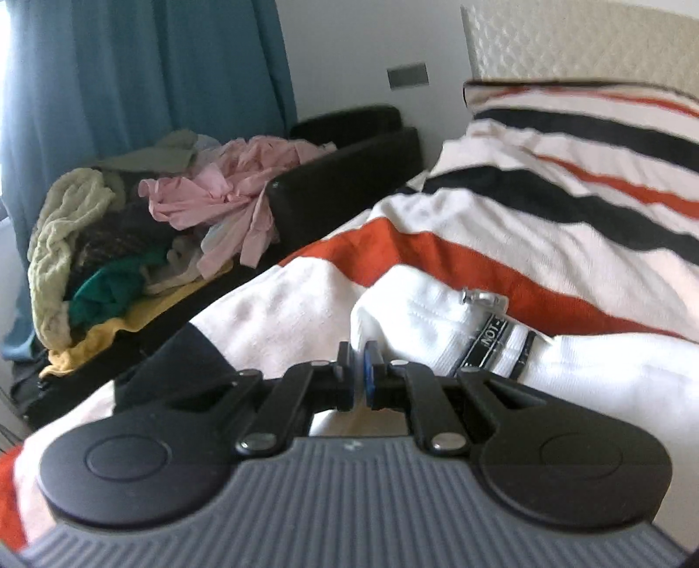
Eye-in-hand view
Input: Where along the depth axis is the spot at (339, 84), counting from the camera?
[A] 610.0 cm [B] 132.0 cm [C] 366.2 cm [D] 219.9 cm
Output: [B]
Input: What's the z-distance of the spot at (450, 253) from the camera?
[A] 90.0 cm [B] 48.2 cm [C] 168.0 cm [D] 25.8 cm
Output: [D]
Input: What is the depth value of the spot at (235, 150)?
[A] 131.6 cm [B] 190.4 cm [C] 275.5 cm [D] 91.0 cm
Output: [D]
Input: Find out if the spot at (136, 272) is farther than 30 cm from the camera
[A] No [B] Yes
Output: [B]
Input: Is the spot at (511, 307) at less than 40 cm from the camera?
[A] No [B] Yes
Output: [B]
